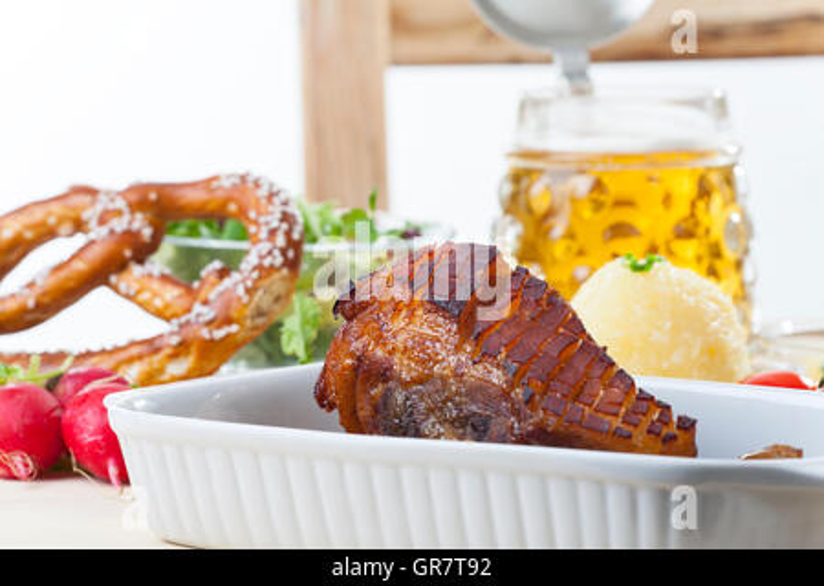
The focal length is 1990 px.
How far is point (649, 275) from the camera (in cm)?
77.9
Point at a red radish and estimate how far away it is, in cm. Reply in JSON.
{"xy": [94, 433], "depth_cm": 67.3}
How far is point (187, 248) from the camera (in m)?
0.924
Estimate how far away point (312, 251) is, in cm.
89.1
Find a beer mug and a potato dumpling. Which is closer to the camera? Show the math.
Beer mug: at (625, 185), depth ≈ 86.1 cm
Potato dumpling: at (663, 321), depth ≈ 76.4 cm
Depths: 76.4 < 86.1
Closer: potato dumpling
